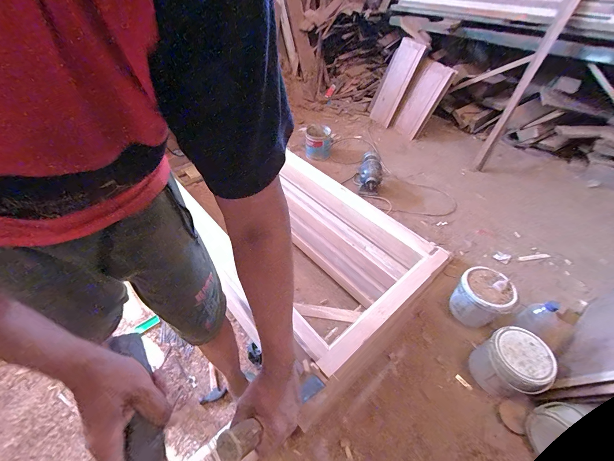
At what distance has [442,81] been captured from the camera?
2.29 metres

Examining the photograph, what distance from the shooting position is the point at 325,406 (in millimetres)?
984

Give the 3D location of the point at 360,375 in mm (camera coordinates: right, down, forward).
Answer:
(208, 564, 1074)

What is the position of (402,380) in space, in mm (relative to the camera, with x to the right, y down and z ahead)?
(371, 585, 1073)

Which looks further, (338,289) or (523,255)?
(523,255)

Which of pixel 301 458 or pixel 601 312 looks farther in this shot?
pixel 601 312

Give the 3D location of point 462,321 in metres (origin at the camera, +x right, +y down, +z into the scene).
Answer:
(0.707, 0.414, 1.250)

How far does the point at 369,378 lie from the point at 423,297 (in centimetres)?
55.8

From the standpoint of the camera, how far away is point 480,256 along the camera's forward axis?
5.256 feet

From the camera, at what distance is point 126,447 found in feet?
0.93

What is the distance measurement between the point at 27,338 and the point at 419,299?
1469 millimetres

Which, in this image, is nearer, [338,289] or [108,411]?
[108,411]

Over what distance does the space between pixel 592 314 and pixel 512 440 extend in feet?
2.71

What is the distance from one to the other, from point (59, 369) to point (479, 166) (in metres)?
2.71

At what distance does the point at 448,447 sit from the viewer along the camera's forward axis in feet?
3.03

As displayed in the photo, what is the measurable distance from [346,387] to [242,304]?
555 mm

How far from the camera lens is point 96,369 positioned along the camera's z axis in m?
0.29

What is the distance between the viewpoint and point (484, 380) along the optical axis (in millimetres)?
1051

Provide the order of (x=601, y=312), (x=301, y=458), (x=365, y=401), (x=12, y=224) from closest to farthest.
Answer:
(x=12, y=224) < (x=301, y=458) < (x=365, y=401) < (x=601, y=312)

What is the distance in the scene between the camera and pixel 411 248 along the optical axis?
827mm

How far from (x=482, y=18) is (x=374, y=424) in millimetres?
2759

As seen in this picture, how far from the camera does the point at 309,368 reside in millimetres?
563

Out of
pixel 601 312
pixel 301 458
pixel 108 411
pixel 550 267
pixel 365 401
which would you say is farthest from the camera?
pixel 550 267
